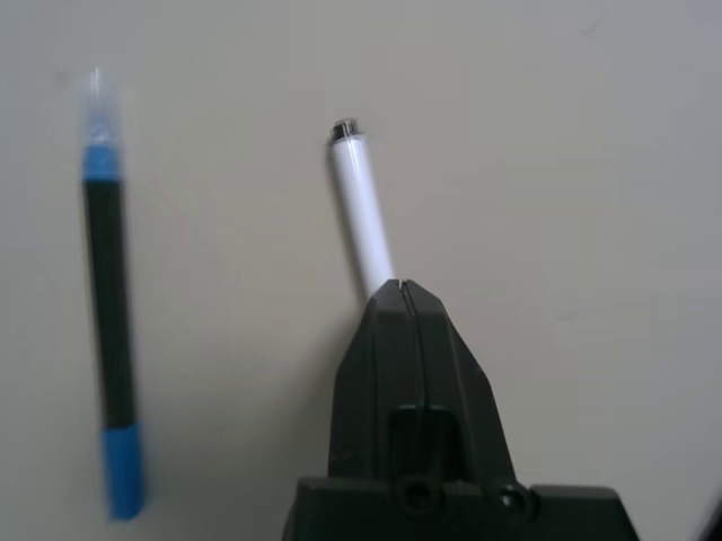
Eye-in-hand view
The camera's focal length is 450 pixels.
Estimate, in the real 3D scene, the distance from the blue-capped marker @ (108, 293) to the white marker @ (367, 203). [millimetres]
~104 millimetres
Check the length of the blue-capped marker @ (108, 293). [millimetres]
~170 millimetres
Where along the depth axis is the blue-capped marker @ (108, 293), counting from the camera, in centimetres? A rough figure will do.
~17 centimetres
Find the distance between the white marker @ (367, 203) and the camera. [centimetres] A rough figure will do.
~14 centimetres
